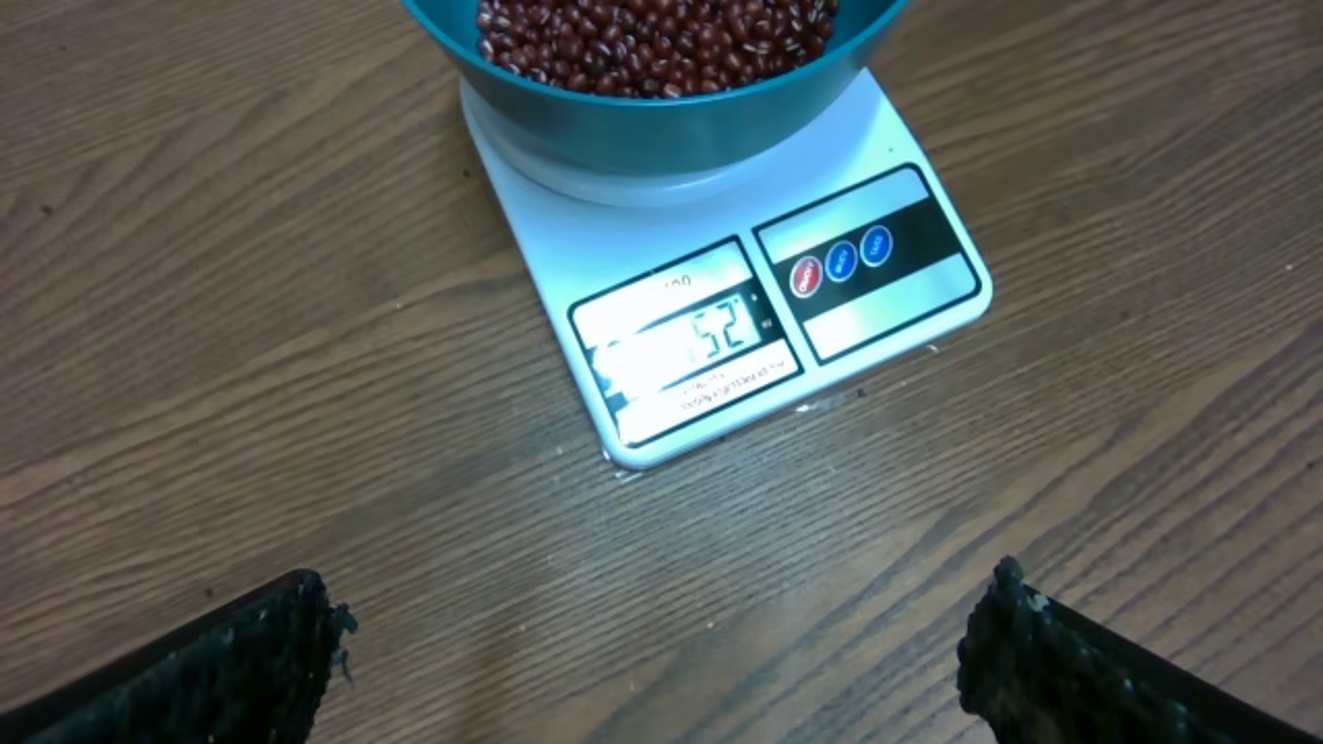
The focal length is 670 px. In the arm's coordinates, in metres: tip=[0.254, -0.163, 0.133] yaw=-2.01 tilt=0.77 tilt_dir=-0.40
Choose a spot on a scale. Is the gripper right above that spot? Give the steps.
Scale: pixel (741, 280)
Going straight down, the gripper lands at: (671, 601)
Offset right in the picture ≈ 0.024 m
Offset up in the picture ≈ 0.109 m
Picture right, in the arm's axes = (cos(yaw), sin(yaw)) = (cos(-2.01), sin(-2.01)) = (-0.425, -0.905)
Picture up, in the arm's axes = (-sin(yaw), cos(yaw)) = (0.905, -0.425)
Move = offset right × picture right + offset up × picture up = 0.024 × (-0.425, -0.905) + 0.109 × (0.905, -0.425) = (0.088, -0.068) m
New position = tip + move = (0.254, -0.163) + (0.088, -0.068) = (0.342, -0.231) m
Distance to move = √(0.088² + (-0.068)²) = 0.111 m
Lined up (within 0.02 m)? 0.111 ≥ 0.02, so no
